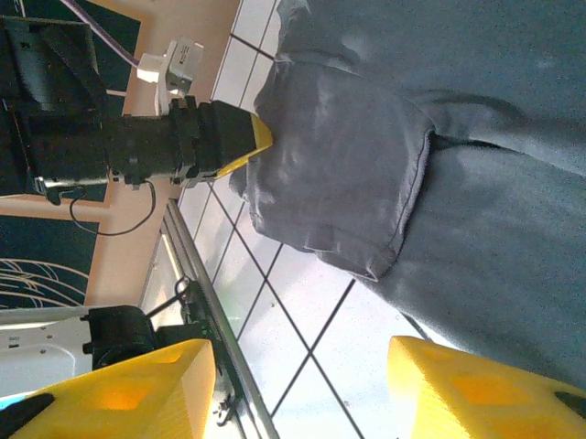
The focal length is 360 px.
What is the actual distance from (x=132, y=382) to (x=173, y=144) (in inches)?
10.55

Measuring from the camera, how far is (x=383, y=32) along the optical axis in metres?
0.277

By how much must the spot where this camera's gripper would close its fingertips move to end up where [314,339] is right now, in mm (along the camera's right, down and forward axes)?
(18, 70, 231)

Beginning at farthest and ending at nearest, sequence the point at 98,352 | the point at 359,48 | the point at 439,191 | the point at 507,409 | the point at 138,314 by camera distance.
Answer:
the point at 138,314 > the point at 98,352 > the point at 359,48 > the point at 439,191 > the point at 507,409

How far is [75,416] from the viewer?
0.192 feet

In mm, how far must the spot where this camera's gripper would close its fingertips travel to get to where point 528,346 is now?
152

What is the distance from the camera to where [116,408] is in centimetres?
6.6

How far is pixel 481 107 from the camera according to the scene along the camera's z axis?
0.689ft

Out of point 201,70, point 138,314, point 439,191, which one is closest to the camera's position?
point 439,191

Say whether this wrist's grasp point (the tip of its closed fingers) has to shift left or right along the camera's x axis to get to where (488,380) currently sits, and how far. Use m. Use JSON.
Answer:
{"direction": "right", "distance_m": 0.036}

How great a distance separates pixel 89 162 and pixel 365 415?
28.9 cm

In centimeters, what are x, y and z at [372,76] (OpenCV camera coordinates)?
(6.4, -11.8, 28.8)

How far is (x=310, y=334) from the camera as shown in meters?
0.328

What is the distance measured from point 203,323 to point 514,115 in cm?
42.1

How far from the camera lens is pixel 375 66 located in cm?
28.5

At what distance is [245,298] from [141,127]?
0.224 meters

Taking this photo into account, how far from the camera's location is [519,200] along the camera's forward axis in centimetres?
19.2

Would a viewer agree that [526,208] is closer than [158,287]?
Yes

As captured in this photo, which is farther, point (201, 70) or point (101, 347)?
point (201, 70)

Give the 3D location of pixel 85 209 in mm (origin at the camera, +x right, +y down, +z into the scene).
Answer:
(-367, -24, 637)

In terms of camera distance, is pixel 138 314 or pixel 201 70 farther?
pixel 201 70

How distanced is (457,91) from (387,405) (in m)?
0.218

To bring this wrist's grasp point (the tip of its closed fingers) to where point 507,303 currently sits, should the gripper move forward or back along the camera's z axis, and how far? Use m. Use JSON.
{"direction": "forward", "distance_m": 0.100}

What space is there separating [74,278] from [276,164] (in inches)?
21.92

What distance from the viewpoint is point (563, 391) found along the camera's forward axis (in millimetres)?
62

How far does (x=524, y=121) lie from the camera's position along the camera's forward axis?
0.632 feet

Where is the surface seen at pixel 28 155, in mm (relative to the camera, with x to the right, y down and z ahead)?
(-195, -51, 264)
